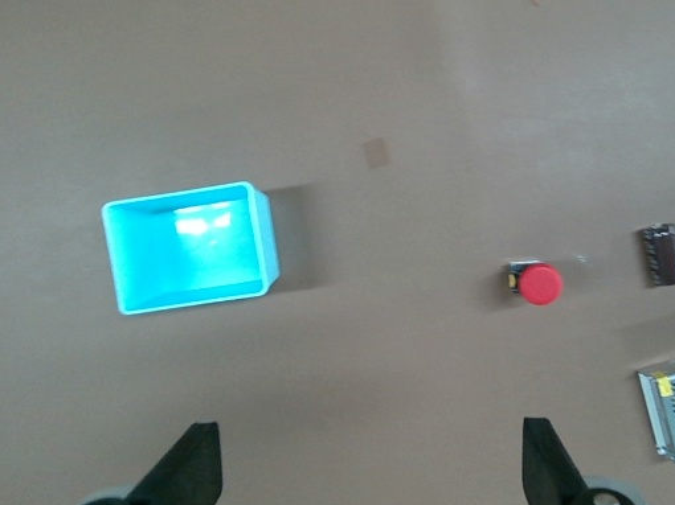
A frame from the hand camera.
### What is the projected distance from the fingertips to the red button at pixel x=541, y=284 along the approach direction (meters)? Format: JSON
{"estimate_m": 0.310}

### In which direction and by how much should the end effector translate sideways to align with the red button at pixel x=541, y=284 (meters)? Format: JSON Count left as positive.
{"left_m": -0.135}

